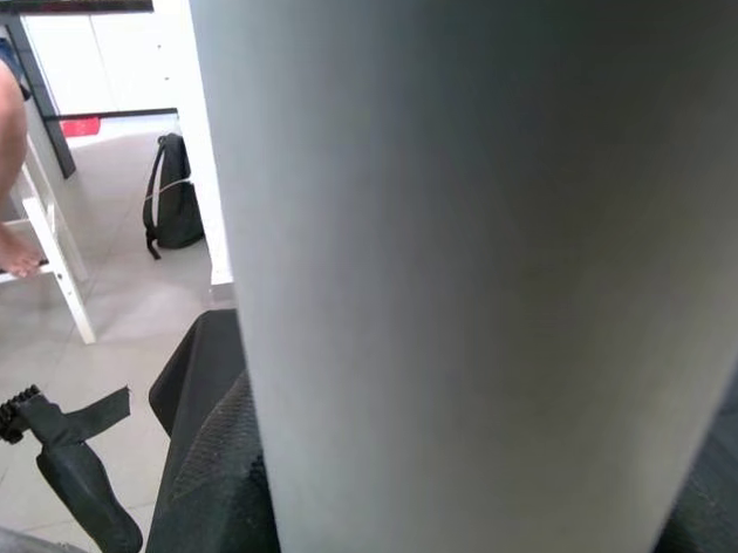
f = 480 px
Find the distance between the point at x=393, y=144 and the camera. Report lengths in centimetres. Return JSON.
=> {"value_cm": 4.0}
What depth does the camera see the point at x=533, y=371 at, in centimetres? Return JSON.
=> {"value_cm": 4.7}
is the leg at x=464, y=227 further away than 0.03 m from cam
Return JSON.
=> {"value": true}
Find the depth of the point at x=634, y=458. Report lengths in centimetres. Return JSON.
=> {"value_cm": 5.5}
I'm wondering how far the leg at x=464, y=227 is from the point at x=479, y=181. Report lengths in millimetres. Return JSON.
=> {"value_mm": 4}
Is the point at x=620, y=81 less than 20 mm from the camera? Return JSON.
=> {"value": false}
